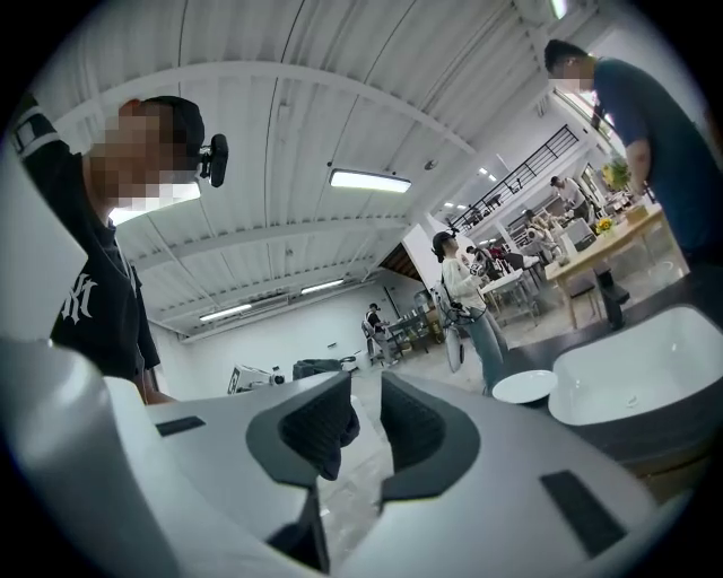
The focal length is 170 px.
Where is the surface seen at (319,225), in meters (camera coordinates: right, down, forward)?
(-0.756, -1.101, 2.709)

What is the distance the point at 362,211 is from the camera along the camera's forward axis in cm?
300.2

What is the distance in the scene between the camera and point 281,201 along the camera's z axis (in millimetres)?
2002

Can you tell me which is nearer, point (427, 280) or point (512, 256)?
point (512, 256)

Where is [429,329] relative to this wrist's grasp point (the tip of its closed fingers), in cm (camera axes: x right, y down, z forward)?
(168.9, 93.3, 405.7)

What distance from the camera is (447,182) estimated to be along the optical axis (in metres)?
2.739

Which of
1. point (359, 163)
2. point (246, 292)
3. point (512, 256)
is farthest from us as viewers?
point (246, 292)

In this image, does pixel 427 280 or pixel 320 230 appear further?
pixel 427 280

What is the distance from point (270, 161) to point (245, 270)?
2.230 meters

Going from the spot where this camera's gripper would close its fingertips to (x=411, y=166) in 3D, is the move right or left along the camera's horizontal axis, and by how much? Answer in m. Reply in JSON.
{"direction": "right", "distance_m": 0.777}

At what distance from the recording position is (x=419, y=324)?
4289 mm

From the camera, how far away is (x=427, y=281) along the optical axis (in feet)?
13.771

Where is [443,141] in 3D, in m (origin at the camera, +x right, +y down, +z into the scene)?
(1.224, -2.310, 1.999)

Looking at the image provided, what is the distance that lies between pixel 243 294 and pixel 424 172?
4444mm

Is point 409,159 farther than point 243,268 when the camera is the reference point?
No

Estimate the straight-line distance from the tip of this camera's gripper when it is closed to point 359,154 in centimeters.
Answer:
248.4

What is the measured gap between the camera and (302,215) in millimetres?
2424

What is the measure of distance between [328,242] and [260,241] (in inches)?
57.59

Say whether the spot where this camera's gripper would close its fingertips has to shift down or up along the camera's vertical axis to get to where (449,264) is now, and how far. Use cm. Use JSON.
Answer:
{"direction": "up", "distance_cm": 28.1}

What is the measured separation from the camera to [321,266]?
4.338m

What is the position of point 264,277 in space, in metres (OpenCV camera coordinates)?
(-2.214, -0.303, 3.488)

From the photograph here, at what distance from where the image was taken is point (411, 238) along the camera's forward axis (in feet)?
14.006

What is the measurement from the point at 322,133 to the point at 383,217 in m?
2.258

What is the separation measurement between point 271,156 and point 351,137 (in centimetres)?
91.6

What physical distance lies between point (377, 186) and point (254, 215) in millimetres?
1705

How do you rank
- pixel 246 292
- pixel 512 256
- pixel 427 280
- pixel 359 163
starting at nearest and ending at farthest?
pixel 359 163 → pixel 512 256 → pixel 246 292 → pixel 427 280

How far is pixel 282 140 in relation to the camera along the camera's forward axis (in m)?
1.282
